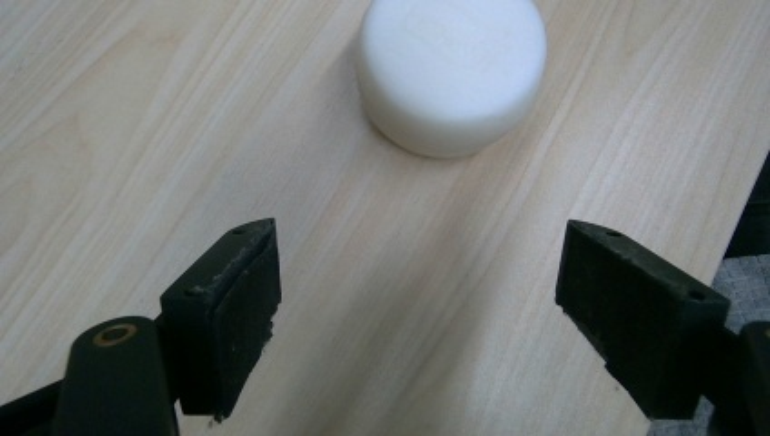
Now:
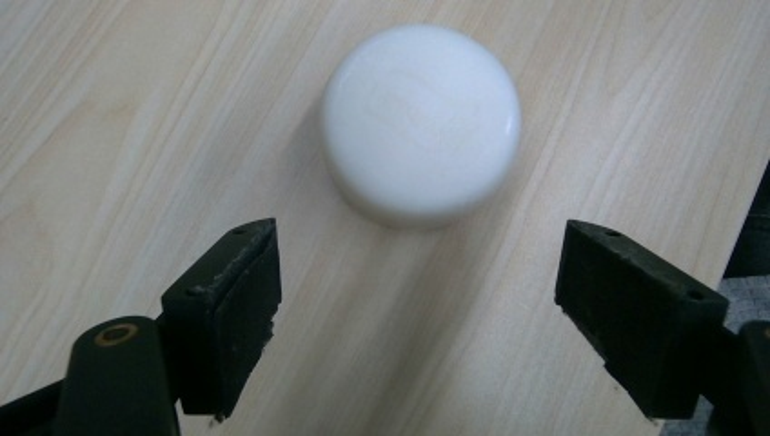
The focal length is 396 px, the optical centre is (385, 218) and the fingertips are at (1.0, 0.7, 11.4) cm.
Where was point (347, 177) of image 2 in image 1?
[381, 87]
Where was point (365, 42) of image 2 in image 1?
out of view
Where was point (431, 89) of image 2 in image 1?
[465, 13]
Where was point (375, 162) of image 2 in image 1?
[408, 73]
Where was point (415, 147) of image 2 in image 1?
[447, 62]
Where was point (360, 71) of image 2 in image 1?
out of view
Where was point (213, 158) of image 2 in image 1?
[250, 87]
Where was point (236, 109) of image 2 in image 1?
[276, 44]
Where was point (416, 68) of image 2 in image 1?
out of view
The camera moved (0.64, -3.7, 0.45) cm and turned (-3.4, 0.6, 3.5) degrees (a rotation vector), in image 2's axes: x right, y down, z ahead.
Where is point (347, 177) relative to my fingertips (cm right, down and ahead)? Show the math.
In image 1: (381, 87)
Lens distortion: small
Without the rotation = (381, 87) rotated by (3.4, -0.6, -3.5) degrees = (368, 61)
Disparity in y = 61 - 177 = -116 px
Pixels from centre = 61 - 218 = -157 px
Depth = (focal length × move down - pixels from centre × move ahead) / disparity = (396 × (-3.7) - (-157) × 0.45) / (-116) = (-1465.2 - (-70.65)) / (-116) = -1394.55 / (-116) = 12.0 cm
Right of the camera = (x - centre x) × depth / focal length = (347 - 385) × 12.0 / 396 = -1.2 cm
Down from the camera = (y - centre y) × depth / focal length = (177 - 218) × 12.0 / 396 = -1.2 cm
From the fingertips = (right, down, depth) - fingertips = (-1.2, -1.2, 12.0) - (1.0, 0.7, 11.4) = (-2.2, -1.9, 0.6) cm
Would closing now pinch that exact spot? maybe
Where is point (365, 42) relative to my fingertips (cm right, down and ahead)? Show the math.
In image 1: out of view, so can't triangulate
Estimated depth ≈ 12.6 cm
Right of the camera = (x - centre x) × depth / focal length = (365 - 385) × 12.6 / 396 = -0.6 cm
Down from the camera = (y - centre y) × depth / focal length = (42 - 218) × 12.6 / 396 = -5.6 cm
From the fingertips = (right, down, depth) - fingertips = (-0.6, -5.6, 12.6) - (1.0, 0.7, 11.4) = (-1.6, -6.3, 1.2) cm
Would closing now pinch that exact spot? no
